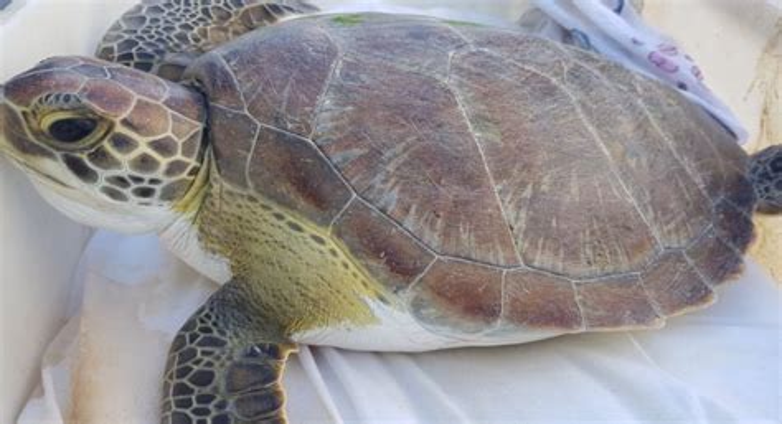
Input: In this picture, how far from the camera is the turtle shell? No need to be exact. Use a full sentence.
Output: The z-distance from the camera to the turtle shell is 616 millimeters.
Input: I need the length of the turtle shell. No need to be exact. Use a full sentence.
Output: Based on the photo, the length of the turtle shell is estimated at 300 millimeters.
